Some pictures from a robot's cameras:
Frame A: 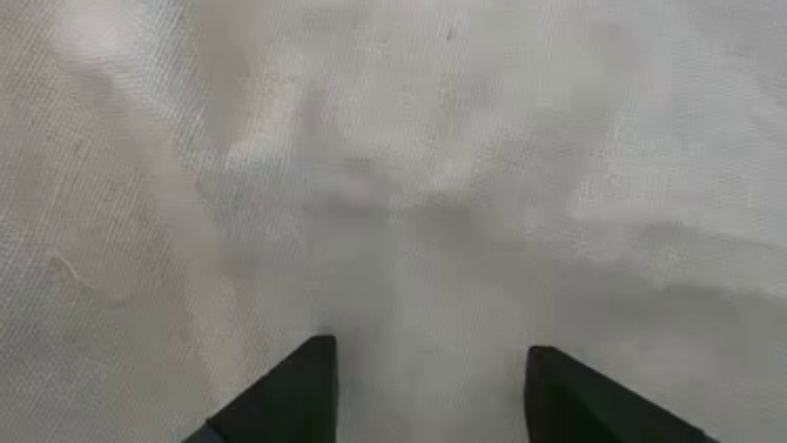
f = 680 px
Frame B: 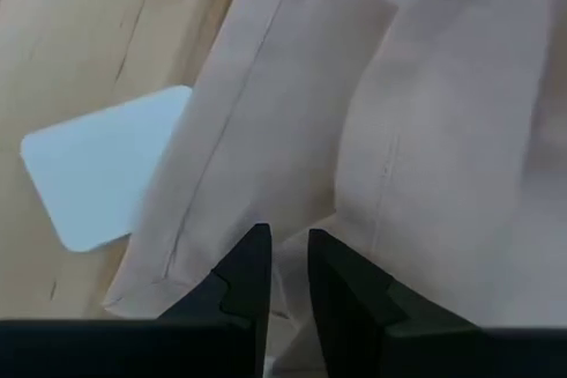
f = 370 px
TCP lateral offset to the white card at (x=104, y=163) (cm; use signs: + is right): -5.5
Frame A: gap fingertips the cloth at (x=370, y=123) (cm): 4.4
